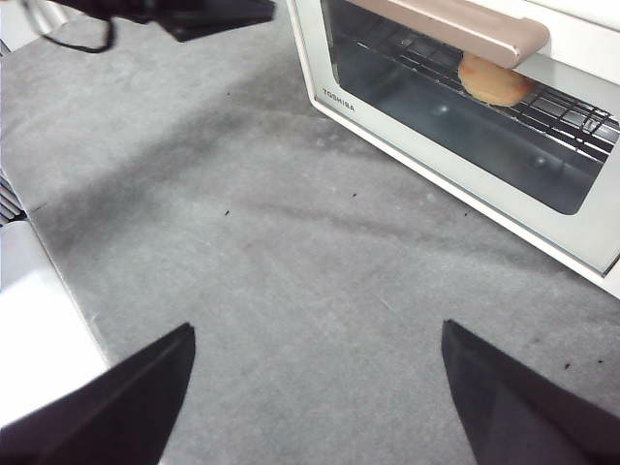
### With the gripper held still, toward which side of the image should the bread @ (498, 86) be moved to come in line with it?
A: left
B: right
A

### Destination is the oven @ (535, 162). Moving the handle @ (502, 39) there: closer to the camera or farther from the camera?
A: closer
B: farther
B

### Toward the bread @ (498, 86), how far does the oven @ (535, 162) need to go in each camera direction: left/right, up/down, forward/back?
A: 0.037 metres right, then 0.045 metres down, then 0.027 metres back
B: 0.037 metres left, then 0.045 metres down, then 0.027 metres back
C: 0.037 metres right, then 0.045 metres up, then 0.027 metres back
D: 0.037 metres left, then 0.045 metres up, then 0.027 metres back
D

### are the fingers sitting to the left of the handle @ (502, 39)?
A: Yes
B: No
A

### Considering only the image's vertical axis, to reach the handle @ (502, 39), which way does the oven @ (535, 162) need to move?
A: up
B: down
A

